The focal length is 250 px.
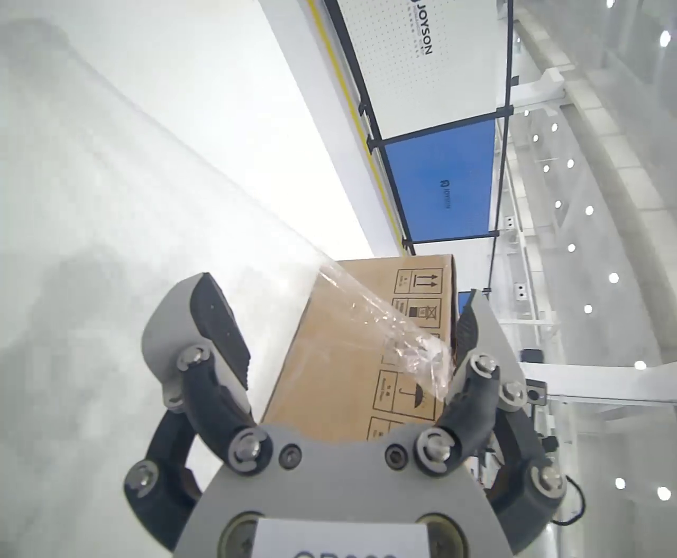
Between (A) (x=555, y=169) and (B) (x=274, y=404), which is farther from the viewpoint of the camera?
(A) (x=555, y=169)

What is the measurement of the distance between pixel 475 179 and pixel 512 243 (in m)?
5.40

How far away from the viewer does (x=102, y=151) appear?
0.13 metres

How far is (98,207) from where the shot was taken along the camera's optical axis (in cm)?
13.0

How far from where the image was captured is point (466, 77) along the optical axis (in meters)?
1.71

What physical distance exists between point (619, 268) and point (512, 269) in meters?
2.71

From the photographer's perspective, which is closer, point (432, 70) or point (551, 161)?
point (432, 70)

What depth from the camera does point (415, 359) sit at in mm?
214

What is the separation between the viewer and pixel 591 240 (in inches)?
256.40

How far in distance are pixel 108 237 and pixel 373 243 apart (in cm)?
225.3

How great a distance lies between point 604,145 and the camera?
19.074ft

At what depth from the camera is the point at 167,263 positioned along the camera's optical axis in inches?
6.41

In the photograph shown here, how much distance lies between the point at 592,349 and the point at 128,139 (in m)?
9.61

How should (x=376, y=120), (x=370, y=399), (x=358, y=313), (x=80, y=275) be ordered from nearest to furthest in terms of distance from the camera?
(x=80, y=275)
(x=370, y=399)
(x=358, y=313)
(x=376, y=120)

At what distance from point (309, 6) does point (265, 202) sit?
1946mm

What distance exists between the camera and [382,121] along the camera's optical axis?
82.26 inches

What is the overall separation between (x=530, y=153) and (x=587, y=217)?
92.39 inches

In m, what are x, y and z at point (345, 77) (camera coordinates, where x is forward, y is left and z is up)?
(1.825, -0.007, 1.509)

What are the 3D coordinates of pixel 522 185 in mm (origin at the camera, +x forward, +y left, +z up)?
(6814, -4956, 2624)

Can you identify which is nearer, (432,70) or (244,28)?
(244,28)

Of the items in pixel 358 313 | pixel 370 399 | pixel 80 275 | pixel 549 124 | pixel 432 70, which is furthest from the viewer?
pixel 549 124

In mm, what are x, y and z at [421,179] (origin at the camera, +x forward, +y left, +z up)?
(2516, -773, 1005)

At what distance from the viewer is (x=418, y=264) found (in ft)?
0.92
